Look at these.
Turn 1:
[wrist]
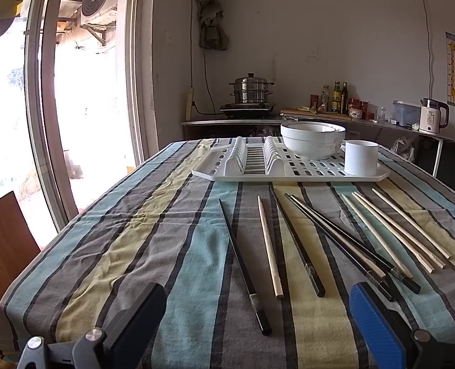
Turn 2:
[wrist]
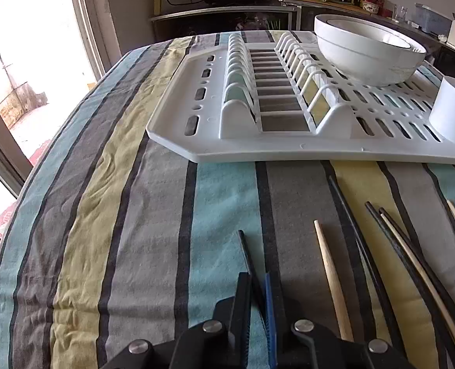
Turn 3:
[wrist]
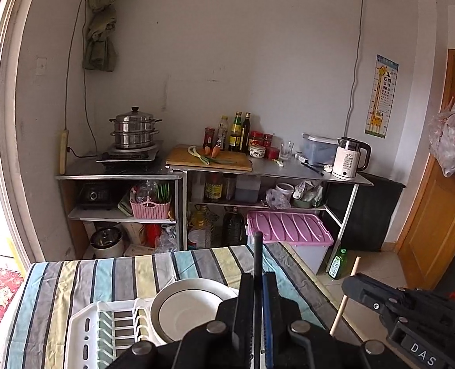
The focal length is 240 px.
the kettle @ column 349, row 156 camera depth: 123 cm.
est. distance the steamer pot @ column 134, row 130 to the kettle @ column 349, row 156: 119 cm.
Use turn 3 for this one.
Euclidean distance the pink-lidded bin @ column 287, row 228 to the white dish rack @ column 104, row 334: 131 cm.
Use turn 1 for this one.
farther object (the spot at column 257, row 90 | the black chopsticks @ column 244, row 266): The spot at column 257, row 90.
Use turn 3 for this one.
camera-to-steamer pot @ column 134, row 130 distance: 122 cm.
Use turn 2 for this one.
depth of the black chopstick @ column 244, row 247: 14 cm.
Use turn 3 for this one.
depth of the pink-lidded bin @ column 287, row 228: 148 cm.
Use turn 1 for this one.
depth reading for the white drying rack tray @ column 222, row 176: 43 cm.
